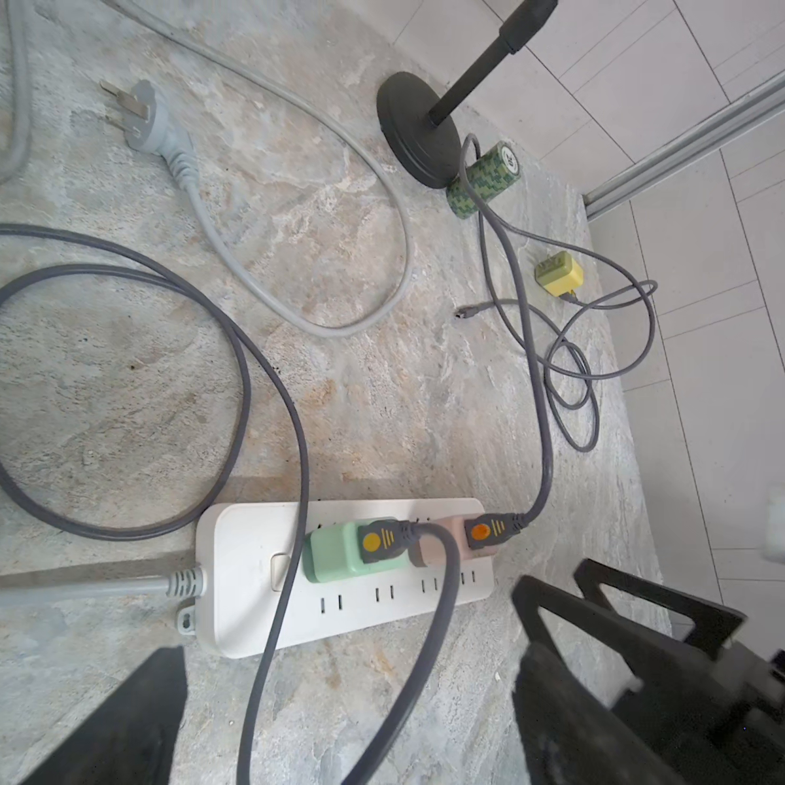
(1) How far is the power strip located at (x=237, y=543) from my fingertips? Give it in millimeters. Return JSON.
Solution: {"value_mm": 146}
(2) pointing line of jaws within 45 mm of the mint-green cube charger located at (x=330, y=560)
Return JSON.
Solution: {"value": false}
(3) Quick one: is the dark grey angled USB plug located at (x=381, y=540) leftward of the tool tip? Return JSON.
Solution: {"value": false}
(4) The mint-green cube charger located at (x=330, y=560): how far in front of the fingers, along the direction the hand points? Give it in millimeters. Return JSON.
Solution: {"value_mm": 108}
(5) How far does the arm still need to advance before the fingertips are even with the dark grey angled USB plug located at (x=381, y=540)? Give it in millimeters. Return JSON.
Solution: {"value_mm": 108}
